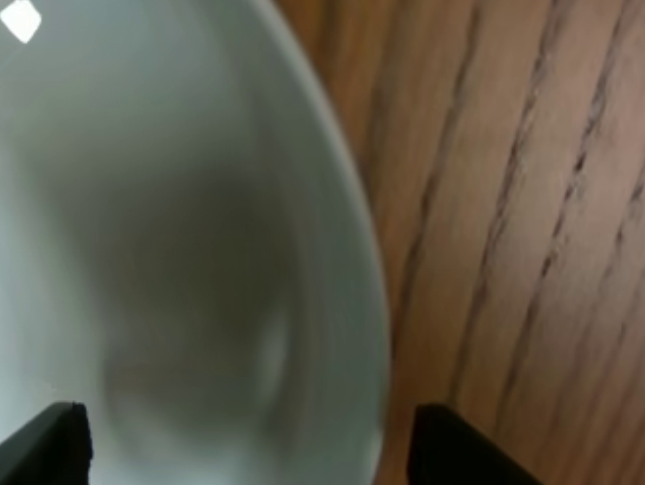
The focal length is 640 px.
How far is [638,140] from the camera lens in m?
0.097

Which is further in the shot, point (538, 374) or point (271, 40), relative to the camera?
point (538, 374)

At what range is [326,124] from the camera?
9.0 cm

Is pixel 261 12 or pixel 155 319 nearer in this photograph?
pixel 261 12

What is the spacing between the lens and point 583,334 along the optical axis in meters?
0.111

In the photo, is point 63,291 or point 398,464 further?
point 398,464

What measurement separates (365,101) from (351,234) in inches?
0.78

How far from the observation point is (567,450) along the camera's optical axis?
12.2 centimetres

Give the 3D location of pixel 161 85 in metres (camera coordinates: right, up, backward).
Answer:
(-0.023, 0.022, -0.087)

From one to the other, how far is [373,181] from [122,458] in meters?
0.068

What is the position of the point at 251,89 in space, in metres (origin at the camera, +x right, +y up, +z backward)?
(-0.010, 0.021, -0.088)

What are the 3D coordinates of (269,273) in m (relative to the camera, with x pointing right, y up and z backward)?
(-0.009, -0.005, -0.101)

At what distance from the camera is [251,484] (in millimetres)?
118

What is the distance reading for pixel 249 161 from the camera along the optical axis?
9.3 cm

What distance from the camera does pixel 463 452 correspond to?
7.9 centimetres

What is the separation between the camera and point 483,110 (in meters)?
0.093

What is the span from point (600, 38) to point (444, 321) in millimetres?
48

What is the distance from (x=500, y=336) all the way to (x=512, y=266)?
0.013 metres

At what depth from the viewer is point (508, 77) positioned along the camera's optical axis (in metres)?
0.091
